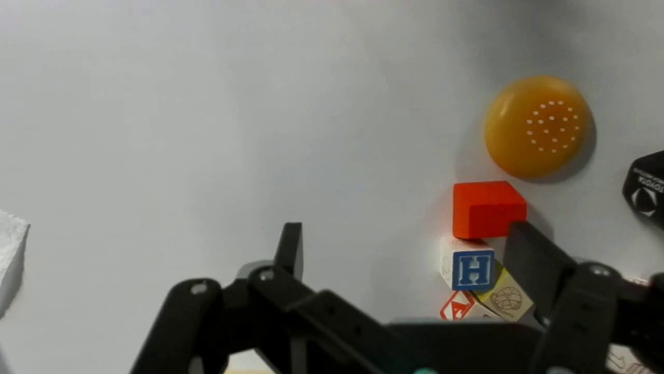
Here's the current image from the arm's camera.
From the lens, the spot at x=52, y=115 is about 10.4 inches away.
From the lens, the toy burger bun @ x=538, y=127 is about 9.8 inches away.
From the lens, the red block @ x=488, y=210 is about 9.7 inches away.
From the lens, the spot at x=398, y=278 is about 11.5 inches away.
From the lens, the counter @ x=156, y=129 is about 10.5 inches away.
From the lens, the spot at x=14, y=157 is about 10.6 inches away.
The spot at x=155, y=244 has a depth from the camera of 11.2 inches.
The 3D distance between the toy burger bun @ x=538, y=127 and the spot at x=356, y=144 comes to 4.7 inches.
